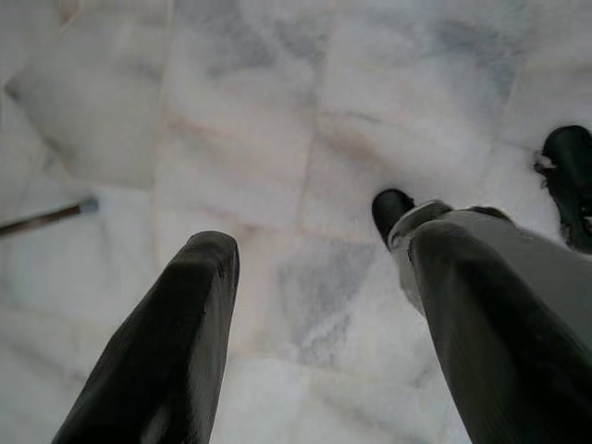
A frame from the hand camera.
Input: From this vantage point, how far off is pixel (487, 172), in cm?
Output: 57.5 centimeters
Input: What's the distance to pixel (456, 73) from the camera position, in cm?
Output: 56.1 centimeters
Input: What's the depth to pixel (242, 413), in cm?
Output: 71.1 centimeters
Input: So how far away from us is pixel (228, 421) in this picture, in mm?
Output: 719 millimeters
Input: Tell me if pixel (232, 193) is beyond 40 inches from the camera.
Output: no
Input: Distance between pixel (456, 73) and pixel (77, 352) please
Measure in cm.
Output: 90.0 centimeters
